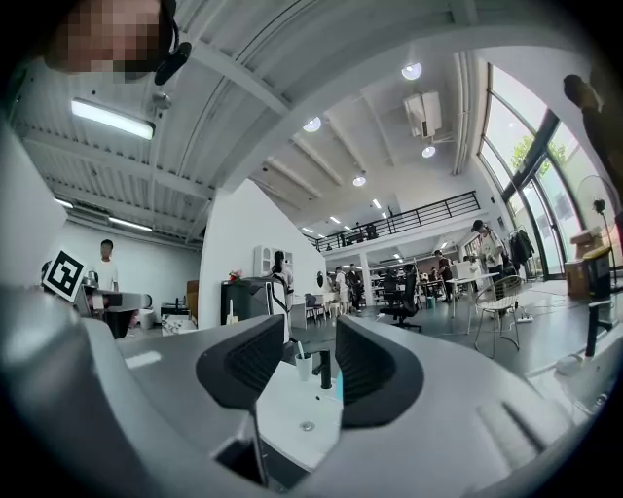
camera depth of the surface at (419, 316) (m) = 2.5
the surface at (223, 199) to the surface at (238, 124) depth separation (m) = 0.7
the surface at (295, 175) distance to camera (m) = 6.0
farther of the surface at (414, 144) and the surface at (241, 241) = surface at (414, 144)
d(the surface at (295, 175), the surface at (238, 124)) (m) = 5.1
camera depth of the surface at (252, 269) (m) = 2.9
